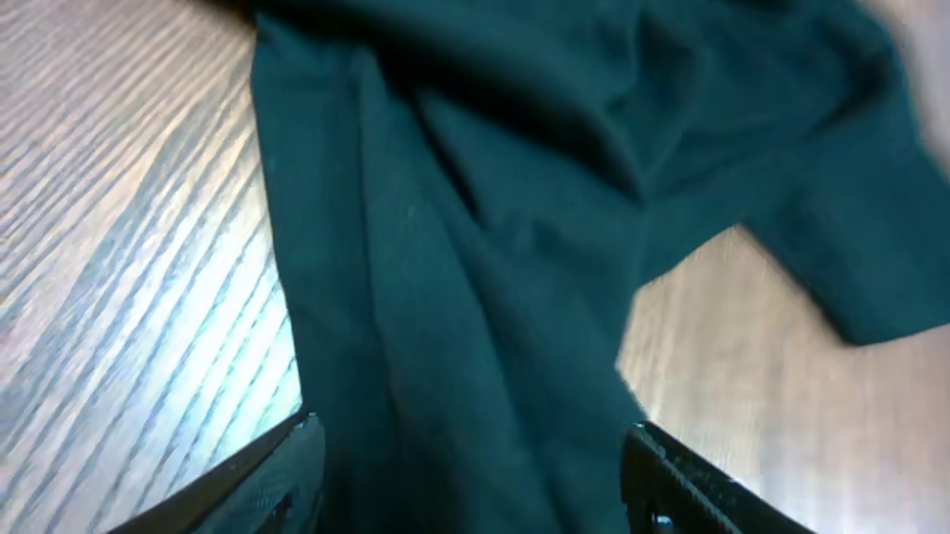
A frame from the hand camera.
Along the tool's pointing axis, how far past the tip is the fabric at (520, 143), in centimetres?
14.3 centimetres
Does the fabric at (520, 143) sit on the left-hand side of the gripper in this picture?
nope
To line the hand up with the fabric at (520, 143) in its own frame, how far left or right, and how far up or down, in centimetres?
2.0 centimetres to the right; 2.8 centimetres up
